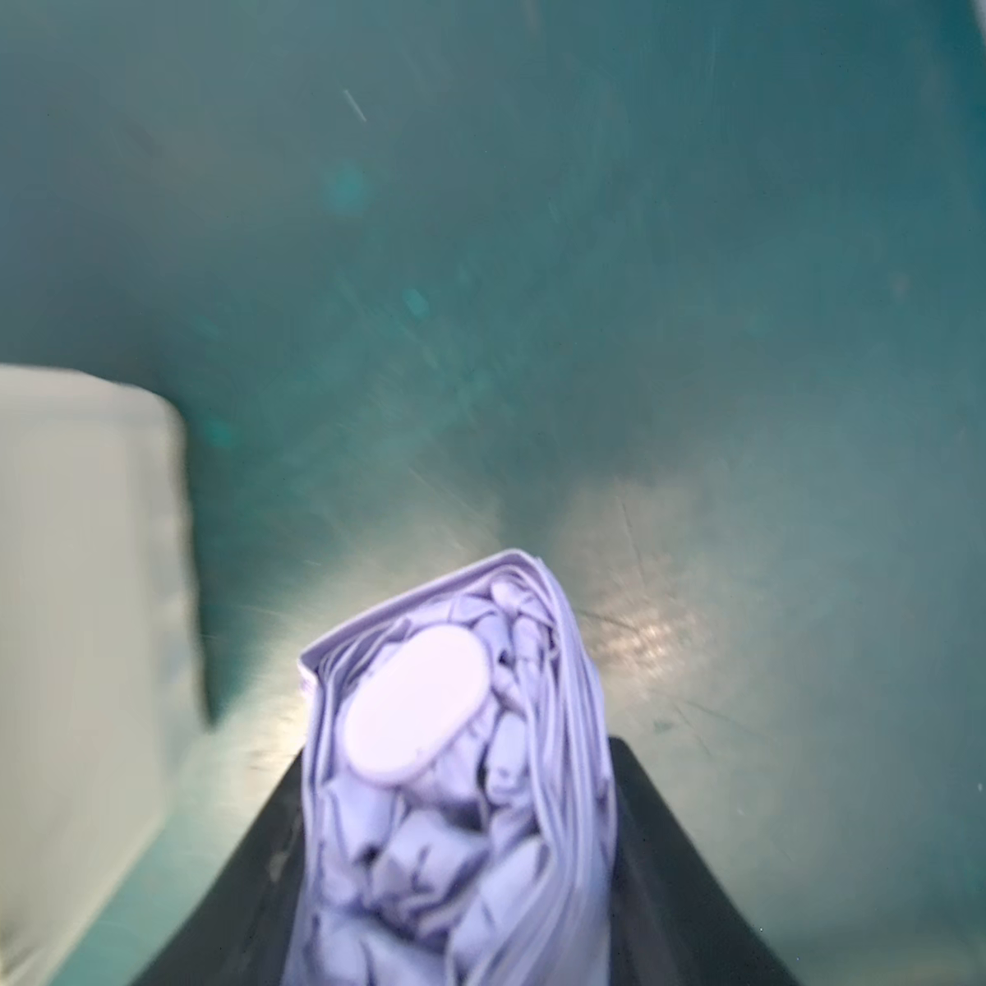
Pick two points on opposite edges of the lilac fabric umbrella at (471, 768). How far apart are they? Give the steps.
Actual size ≈ 4.1 cm
Endpoints: (303, 768), (610, 768)
Size in pixels = 610 − 303 = 307 px
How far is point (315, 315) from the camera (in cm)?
24.3
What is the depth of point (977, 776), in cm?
22.2
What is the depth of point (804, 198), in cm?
20.9
